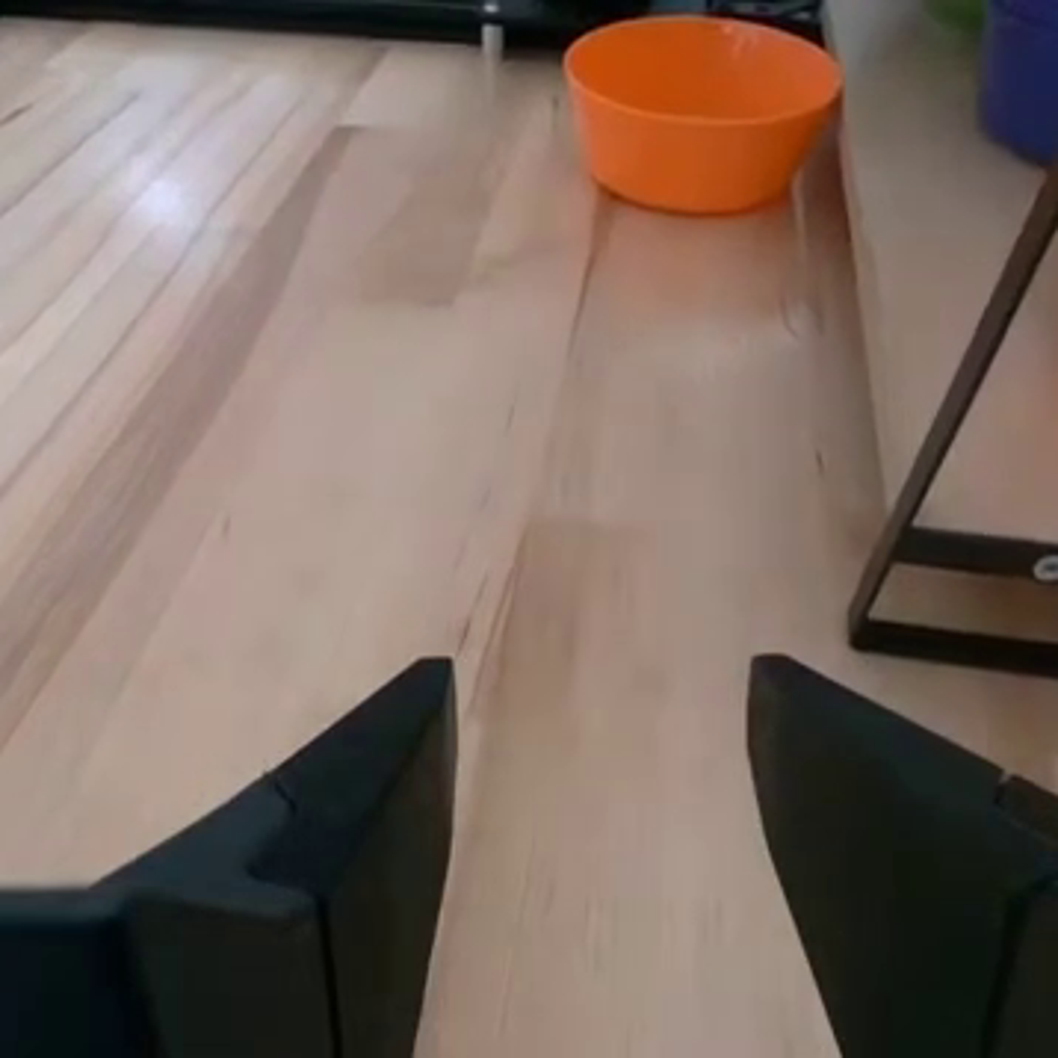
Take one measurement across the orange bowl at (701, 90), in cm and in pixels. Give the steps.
Physical size ≈ 10.2 cm
Edges: (577, 113), (828, 113)
Apparent size = 828 - 577 = 251 px
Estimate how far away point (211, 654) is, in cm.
25.0
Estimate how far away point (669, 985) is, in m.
0.20
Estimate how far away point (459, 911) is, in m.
0.20
